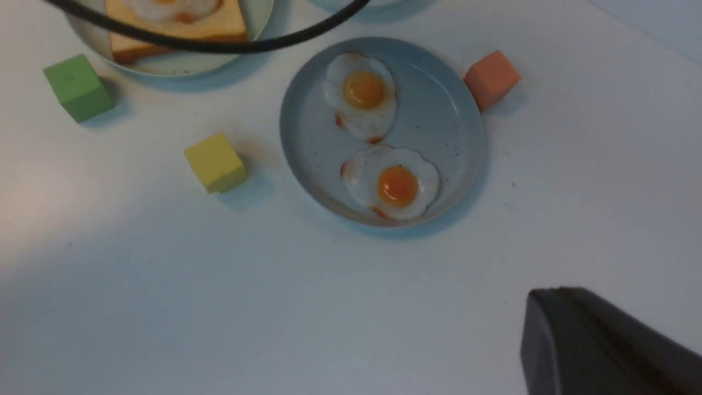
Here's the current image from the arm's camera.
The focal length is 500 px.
**Question:** Depth reading at the grey plate at pixel (x=437, y=128)?
**Answer:** 483 millimeters

**Question:** What does the grey plate at pixel (x=437, y=128) measure across?
**Answer:** 189 millimeters

**Question:** Could you work out the distance between the toast at pixel (x=220, y=26) and the grey plate at pixel (x=437, y=128)?
**Answer:** 220 millimeters

**Question:** Depth estimate for the toast at pixel (x=220, y=26), please.
**Answer:** 450 millimeters

